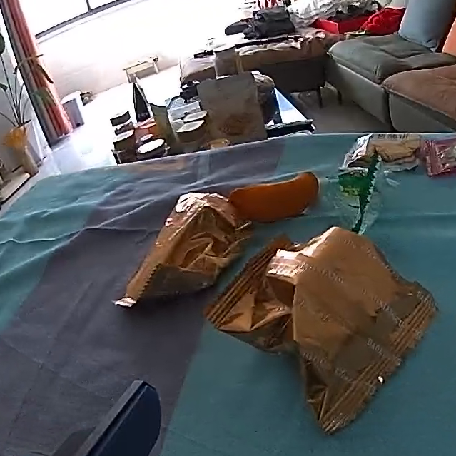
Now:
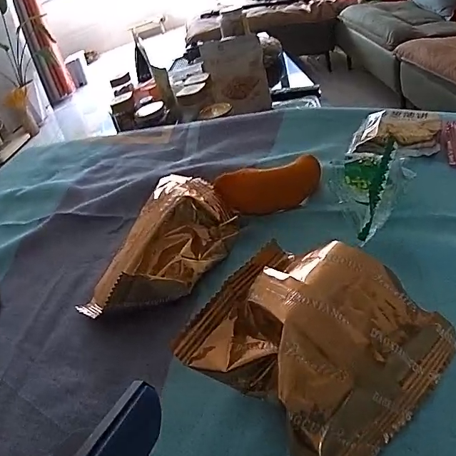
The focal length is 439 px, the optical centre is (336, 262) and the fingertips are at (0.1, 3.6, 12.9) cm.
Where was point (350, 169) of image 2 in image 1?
[343, 180]
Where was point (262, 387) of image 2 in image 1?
[279, 342]
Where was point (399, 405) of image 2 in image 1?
[390, 352]
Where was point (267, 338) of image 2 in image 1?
[282, 302]
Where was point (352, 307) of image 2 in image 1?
[349, 274]
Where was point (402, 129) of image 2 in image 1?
[387, 148]
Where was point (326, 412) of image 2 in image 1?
[331, 353]
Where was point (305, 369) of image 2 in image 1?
[313, 318]
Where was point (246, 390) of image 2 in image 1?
[265, 348]
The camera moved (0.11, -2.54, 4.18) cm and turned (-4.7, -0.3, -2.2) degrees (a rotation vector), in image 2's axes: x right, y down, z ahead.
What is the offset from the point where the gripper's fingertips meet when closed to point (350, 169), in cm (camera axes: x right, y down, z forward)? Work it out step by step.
Match in image 1: (343, 180)
Lens distortion: small
Without the rotation = (343, 180) rotated by (4.7, 0.3, 2.2) degrees = (349, 142)
Parallax in y = 142 - 169 = -27 px
Pixels from centre = 142 - 262 = -120 px
Depth = (focal length * move down - pixels from centre * move ahead) / parallax = (439 * (-2.54) - (-120) * 4.18) / (-27) = (-1115.06 - (-501.6)) / (-27) = -613.46 / (-27) = 22.7 cm
Right of the camera = (x - centre x) * depth / focal length = (350 - 336) * 22.7 / 439 = 0.7 cm
Down from the camera = (y - centre y) * depth / focal length = (169 - 262) * 22.7 / 439 = -4.8 cm
Offset = (right, down, depth) - fingertips = (0.7, -4.8, 22.7) - (0.1, 3.6, 12.9) = (0.6, -8.4, 9.8) cm
Is that point where the fingertips would close? no
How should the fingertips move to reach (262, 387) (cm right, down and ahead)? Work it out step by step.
Match in image 1: (279, 342)
Lens distortion: small
Without the rotation = (279, 342) rotated by (4.7, 0.3, 2.2) degrees = (280, 303)
Parallax in y = 303 - 387 = -84 px
Pixels from centre = 303 - 262 = 41 px
Depth = (focal length * move down - pixels from centre * move ahead) / parallax = (439 * (-2.54) - 41 * 4.18) / (-84) = (-1115.06 - 171.38) / (-84) = -1286.44 / (-84) = 15.3 cm
Right of the camera: about -2.7 cm
Down from the camera: about 4.5 cm
Offset = (right, down, depth) - fingertips = (-2.7, 4.5, 15.3) - (0.1, 3.6, 12.9) = (-2.8, 0.9, 2.4) cm
Is that point where the fingertips would close? no
